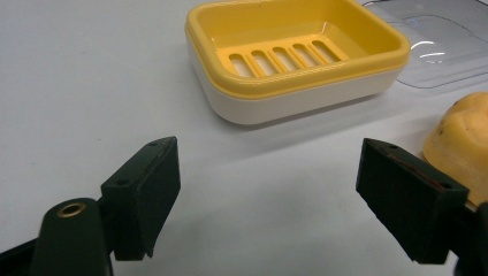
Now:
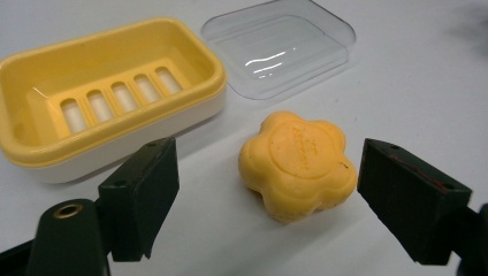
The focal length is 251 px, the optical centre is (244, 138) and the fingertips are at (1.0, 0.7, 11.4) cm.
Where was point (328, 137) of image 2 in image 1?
out of view
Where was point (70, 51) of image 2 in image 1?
[249, 8]
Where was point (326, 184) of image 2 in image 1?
out of view
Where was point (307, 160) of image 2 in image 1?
out of view
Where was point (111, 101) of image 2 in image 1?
[275, 62]
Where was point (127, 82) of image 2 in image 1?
[287, 48]
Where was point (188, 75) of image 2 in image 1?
[347, 50]
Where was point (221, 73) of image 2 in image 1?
[407, 44]
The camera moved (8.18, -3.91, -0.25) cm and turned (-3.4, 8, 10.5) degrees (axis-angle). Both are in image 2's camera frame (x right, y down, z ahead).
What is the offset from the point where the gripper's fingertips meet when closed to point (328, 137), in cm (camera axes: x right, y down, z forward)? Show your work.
Same point in image 1: out of view, so can't triangulate
Estimated depth ≈ 14.0 cm
Right of the camera = (x - centre x) * depth / focal length = (328 - 244) * 14.0 / 251 = 4.7 cm
Down from the camera = (y - centre y) * depth / focal length = (137 - 138) * 14.0 / 251 = -0.1 cm
Offset = (right, down, depth) - fingertips = (4.7, -0.1, 14.0) - (1.0, 0.7, 11.4) = (3.7, -0.8, 2.6) cm
Is that point where the fingertips would close? no
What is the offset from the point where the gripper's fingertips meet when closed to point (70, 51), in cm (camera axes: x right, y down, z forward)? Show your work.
Same point in image 1: (249, 8)
Lens distortion: small
Without the rotation = (249, 8) rotated by (3.4, -8, -10.5) degrees = (187, -9)
Shift in x = 187 - 70 = 117 px
Pixels from centre = 187 - 244 = -57 px
Depth = (focal length * move right - pixels from centre * move ahead) / shift = (251 * 8.18 - (-57) * (-0.25)) / 117 = (2053.18 - 14.25) / 117 = 2038.93 / 117 = 17.4 cm
Right of the camera ≈ -12.2 cm
Down from the camera ≈ -6.1 cm
Offset = (right, down, depth) - fingertips = (-12.2, -6.1, 17.4) - (1.0, 0.7, 11.4) = (-13.2, -6.8, 6.0) cm
Is that point where the fingertips would close? no
